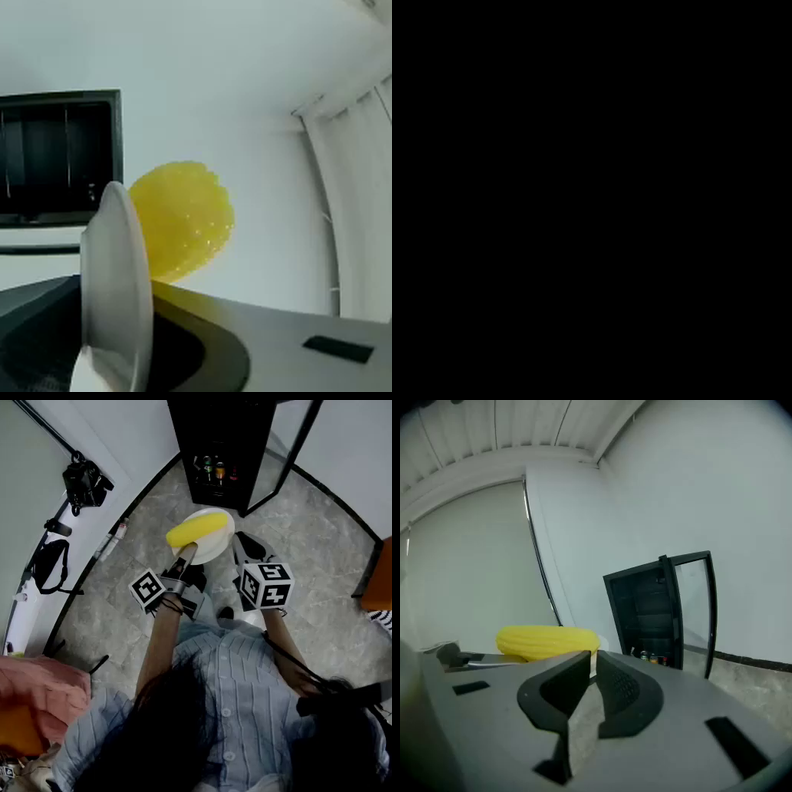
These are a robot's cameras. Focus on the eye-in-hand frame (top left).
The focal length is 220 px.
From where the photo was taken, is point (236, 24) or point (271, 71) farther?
point (271, 71)

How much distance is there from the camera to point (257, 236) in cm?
172.7

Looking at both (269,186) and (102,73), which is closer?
(102,73)

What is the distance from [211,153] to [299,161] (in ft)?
2.911

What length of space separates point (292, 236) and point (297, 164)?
61.0 centimetres

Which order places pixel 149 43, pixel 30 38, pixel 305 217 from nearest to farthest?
1. pixel 30 38
2. pixel 149 43
3. pixel 305 217

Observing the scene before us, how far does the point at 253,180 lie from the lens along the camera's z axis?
1788 millimetres

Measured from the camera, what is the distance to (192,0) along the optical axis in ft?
2.420

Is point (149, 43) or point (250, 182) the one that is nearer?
point (149, 43)

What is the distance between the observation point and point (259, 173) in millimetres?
1825

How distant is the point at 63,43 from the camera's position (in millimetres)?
697

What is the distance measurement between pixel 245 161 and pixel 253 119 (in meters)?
0.387

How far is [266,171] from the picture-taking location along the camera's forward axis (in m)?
1.862

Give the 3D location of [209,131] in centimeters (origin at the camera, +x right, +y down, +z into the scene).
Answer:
(11.9, -46.9, 168.4)

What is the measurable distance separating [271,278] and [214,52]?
1.531m

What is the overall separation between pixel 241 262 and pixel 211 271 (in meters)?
0.235

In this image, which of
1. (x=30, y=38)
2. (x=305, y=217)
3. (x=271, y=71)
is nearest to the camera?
(x=30, y=38)

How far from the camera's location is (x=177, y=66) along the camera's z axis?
1.085 meters

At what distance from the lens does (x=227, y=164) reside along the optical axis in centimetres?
170.9

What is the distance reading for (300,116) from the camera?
7.071 feet

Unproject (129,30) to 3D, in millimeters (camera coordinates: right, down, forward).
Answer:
(-223, -700, 774)

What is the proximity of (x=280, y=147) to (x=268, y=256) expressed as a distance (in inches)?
34.16

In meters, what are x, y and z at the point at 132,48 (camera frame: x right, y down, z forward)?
(-0.241, -0.679, 0.875)
